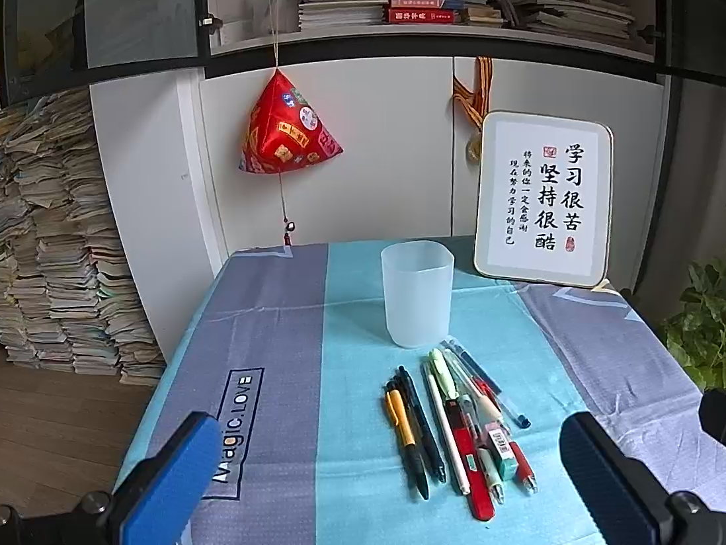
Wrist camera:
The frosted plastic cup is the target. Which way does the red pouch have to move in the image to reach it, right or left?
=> right
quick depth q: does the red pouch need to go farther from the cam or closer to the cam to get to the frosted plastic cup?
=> closer
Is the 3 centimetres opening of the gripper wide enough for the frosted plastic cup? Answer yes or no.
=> No
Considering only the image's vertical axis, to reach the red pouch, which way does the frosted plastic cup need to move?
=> up
